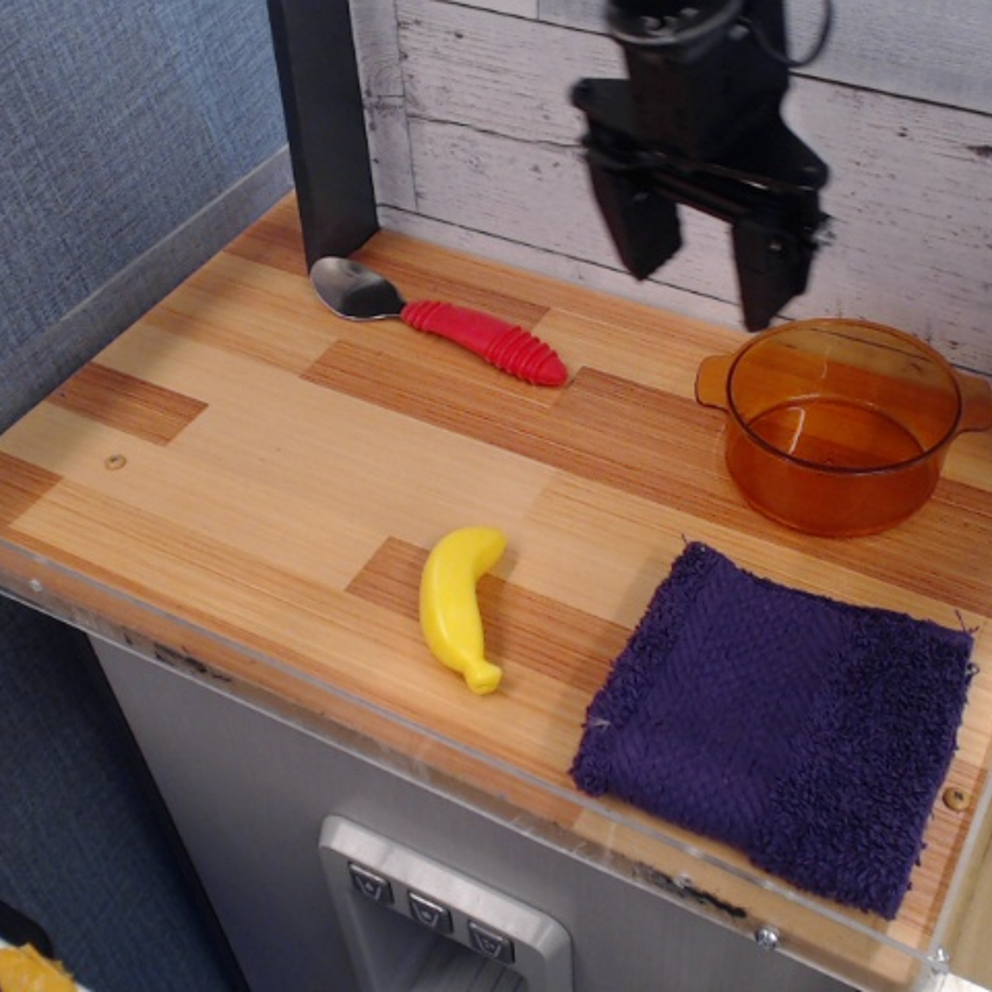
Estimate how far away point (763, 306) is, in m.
0.414
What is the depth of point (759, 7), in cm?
37.4
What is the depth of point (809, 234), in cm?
38.6
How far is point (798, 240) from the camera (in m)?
0.391
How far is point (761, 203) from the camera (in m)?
0.391
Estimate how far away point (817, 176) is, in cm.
37.4
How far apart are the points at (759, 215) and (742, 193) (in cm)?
1.8
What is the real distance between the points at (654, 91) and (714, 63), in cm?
2.1
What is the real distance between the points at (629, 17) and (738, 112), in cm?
4.9
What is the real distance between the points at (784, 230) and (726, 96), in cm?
4.5
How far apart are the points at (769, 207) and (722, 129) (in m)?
0.028
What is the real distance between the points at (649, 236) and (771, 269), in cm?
6.9
